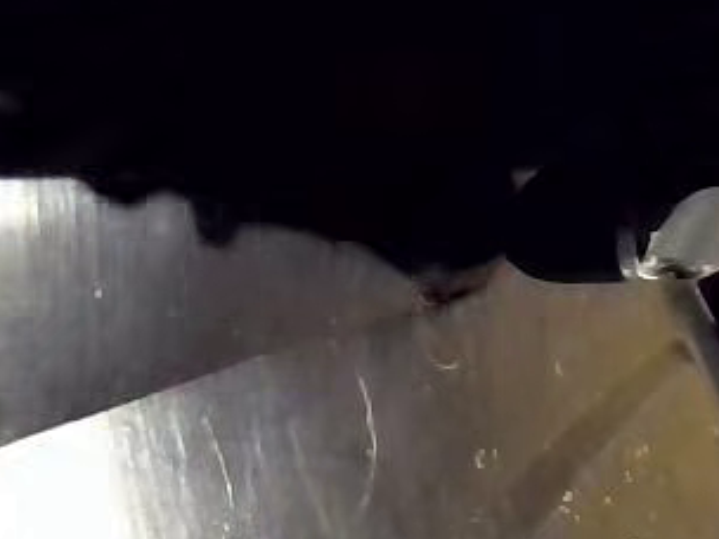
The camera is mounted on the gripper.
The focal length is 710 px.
What's the z-distance of the spot at 315,476 from the camera? Reply in plain English.
I'd estimate 0.090 meters.
Please tell me the depth of the spot at 642,511 as seen from the camera. Reply in plain English.
Roughly 0.137 meters.
What's the distance to the spot at 363,537 from the camera position? Reply in plain English.
Roughly 0.092 meters.
the spot at 91,355 further than 0.2 meters from cam
Yes or no?
No.
Work out how far the spot at 46,185 is from the camera's viewpoint. Reply in plain English.
The depth is 0.076 meters.
Checking: how far is the spot at 46,185 from the spot at 533,395? Reply in plain English.
About 0.087 meters, straight-line.
Of the spot at 533,395 and the spot at 1,533, which has the smaller depth? Reply in plain English.
Looks like the spot at 1,533.
